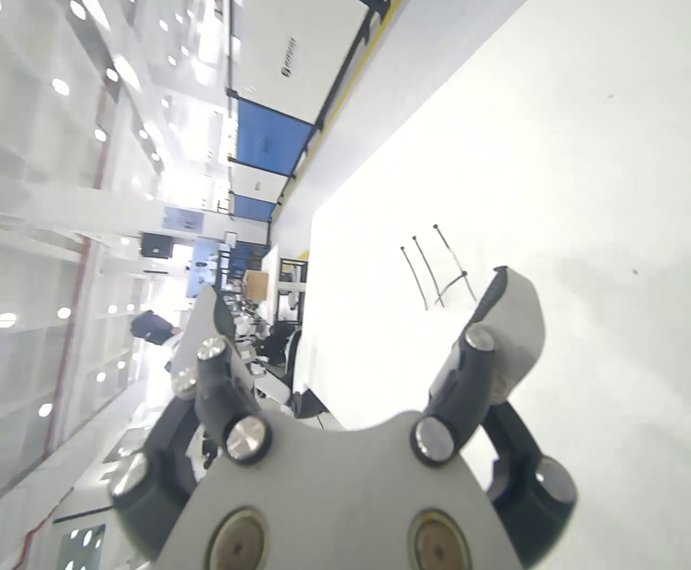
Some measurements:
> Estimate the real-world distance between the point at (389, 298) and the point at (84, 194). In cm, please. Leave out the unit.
588.3
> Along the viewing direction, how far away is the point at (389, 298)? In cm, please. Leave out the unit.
41.9
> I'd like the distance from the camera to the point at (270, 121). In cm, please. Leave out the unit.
291.9
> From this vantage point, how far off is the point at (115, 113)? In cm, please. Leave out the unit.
420.7
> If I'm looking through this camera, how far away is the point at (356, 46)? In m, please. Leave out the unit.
2.110
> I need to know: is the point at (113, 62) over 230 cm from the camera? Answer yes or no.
Yes
